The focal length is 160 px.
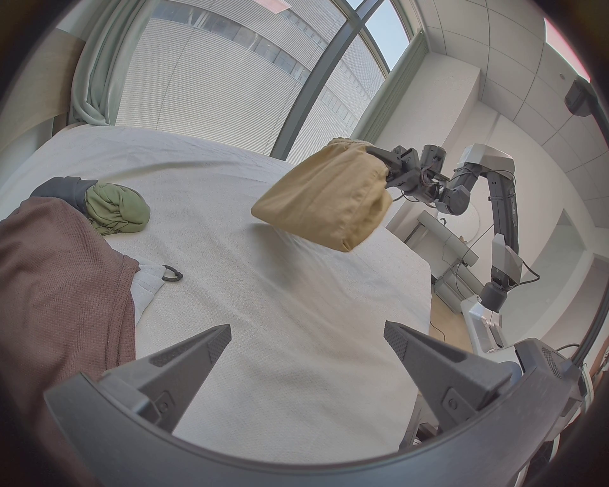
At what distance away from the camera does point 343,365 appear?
0.197m

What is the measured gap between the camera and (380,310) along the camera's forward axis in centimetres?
34.0

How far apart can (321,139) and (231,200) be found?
60.70 inches

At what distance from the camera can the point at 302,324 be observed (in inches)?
8.96

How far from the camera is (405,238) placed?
90.94 inches

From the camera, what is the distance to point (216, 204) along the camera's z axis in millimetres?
348

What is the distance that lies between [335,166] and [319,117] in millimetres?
1536

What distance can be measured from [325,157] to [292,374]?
348 millimetres

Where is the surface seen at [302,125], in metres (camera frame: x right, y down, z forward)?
(-0.015, -1.075, 1.294)

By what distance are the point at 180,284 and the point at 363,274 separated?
0.413 metres

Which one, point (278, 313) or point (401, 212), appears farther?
point (401, 212)

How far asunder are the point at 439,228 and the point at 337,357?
2495 millimetres

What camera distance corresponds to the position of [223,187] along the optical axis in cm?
42.8

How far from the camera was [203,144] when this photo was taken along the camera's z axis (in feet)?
2.364

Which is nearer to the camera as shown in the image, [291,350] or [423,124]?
[291,350]

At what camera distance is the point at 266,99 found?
3.389ft

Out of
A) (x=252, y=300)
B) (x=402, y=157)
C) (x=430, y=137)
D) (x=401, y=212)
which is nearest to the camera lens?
(x=252, y=300)

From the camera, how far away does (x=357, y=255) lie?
1.653ft

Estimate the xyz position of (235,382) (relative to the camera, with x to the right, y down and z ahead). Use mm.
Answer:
(-71, 142, 128)

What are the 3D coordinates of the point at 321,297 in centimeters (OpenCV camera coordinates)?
(3.1, 9.9, 29.0)

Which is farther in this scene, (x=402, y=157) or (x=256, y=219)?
(x=256, y=219)

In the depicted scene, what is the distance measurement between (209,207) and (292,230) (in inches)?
8.50

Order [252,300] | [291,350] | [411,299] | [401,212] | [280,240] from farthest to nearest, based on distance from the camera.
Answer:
[401,212]
[411,299]
[280,240]
[252,300]
[291,350]
